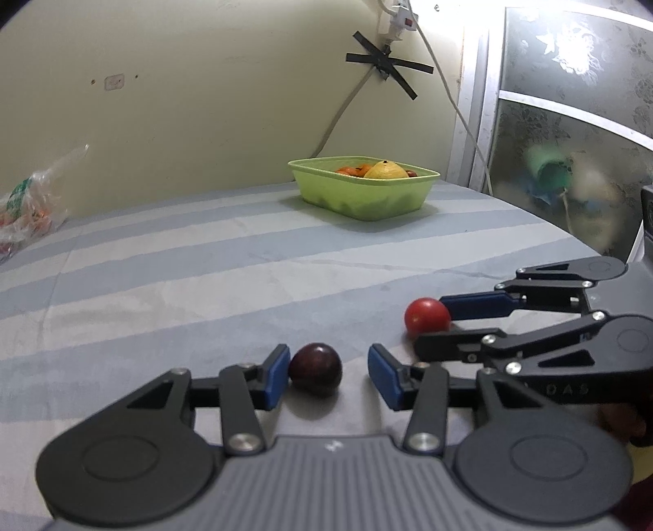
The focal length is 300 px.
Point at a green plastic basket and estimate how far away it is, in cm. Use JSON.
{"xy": [368, 199], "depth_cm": 33.2}
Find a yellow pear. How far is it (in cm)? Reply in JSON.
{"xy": [386, 168], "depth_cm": 35.9}
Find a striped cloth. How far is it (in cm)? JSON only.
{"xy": [203, 282], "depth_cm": 22.4}
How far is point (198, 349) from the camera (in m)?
0.17
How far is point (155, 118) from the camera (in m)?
0.37
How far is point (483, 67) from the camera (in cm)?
55.5
